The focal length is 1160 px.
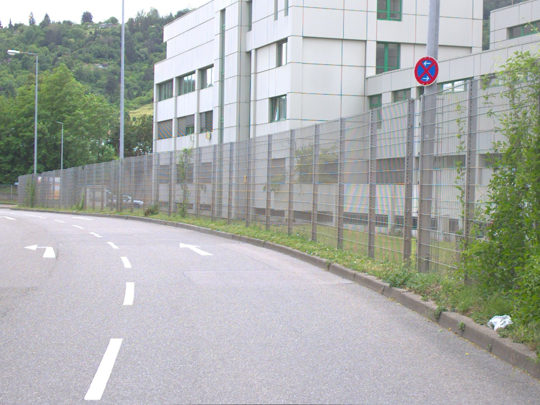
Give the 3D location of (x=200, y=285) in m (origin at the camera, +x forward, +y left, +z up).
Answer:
(17.18, 1.04, -1.23)

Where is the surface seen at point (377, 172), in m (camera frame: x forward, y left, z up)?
(19.38, -1.80, 0.49)

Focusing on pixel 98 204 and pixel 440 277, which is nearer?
pixel 440 277

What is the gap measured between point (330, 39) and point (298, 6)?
295cm

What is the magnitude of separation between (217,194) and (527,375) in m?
28.3

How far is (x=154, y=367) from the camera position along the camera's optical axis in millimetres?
9544

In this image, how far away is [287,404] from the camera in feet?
26.6

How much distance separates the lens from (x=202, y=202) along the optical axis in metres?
40.0

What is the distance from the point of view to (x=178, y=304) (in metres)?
14.4

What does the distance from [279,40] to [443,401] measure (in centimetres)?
6918

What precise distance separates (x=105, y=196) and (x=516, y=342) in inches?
2011

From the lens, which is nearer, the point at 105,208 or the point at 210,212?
the point at 210,212

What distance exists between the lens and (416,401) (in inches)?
323

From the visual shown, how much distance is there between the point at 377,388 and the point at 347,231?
12.9 meters

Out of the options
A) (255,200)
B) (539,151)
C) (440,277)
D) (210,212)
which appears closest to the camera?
(539,151)

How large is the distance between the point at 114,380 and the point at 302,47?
6402 centimetres

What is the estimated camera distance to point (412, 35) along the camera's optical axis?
74.2 metres

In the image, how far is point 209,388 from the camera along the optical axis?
8.62 meters

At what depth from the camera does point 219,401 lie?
8.16 metres

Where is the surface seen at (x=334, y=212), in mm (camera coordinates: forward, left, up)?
(22978, -1290, -191)

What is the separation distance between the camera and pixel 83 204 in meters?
66.8

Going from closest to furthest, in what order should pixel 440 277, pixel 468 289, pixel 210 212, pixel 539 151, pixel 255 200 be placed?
pixel 539 151
pixel 468 289
pixel 440 277
pixel 255 200
pixel 210 212

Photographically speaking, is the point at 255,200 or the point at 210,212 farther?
the point at 210,212
